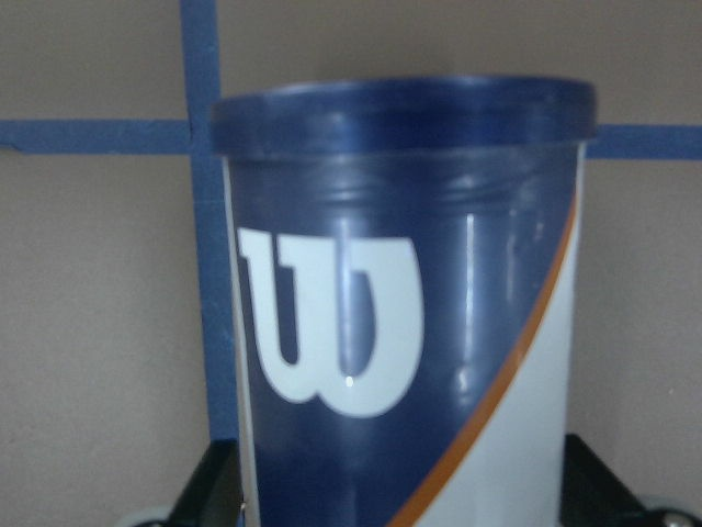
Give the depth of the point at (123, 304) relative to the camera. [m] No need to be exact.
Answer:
about 0.16m
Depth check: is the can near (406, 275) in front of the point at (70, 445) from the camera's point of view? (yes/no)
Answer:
yes
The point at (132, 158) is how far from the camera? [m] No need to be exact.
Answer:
about 0.15m
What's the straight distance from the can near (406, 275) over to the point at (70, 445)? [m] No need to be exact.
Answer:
about 0.15m
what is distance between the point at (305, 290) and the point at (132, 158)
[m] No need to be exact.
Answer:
about 0.09m
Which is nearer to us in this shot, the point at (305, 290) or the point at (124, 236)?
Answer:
the point at (305, 290)
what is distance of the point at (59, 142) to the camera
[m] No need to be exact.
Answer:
about 0.15m
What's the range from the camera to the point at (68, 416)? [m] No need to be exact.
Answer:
about 0.17m
